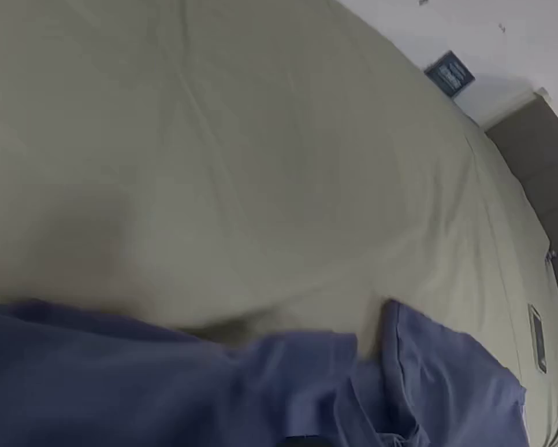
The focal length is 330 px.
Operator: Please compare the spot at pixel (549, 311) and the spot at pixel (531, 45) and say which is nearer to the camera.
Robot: spot at pixel (549, 311)
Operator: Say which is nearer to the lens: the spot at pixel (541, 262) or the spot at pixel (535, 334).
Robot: spot at pixel (535, 334)
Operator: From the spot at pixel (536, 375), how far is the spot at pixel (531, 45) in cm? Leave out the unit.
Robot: 120.4
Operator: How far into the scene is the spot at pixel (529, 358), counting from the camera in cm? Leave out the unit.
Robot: 38.5
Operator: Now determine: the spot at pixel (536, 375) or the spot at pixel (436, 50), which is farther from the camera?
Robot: spot at pixel (436, 50)
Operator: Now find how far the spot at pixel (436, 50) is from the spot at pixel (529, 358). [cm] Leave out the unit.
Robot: 108.7
